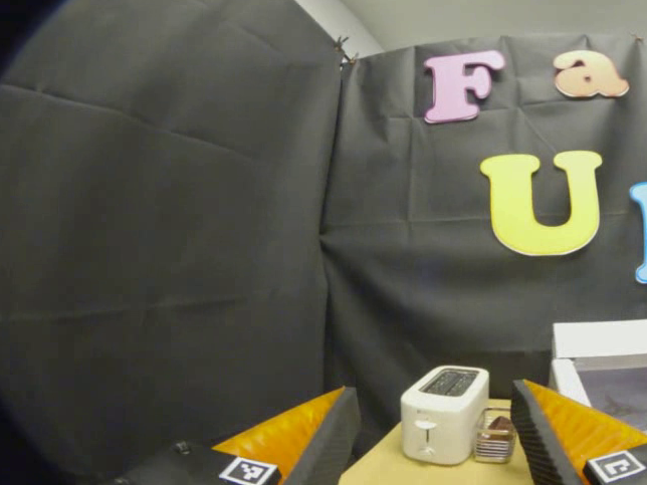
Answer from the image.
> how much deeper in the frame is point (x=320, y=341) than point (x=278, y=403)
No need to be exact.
0.17 m.
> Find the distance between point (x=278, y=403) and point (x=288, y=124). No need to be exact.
0.92 m.
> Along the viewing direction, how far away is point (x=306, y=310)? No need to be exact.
0.93 m.
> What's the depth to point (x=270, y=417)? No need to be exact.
0.75 m.
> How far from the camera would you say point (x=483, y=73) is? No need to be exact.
0.89 m.
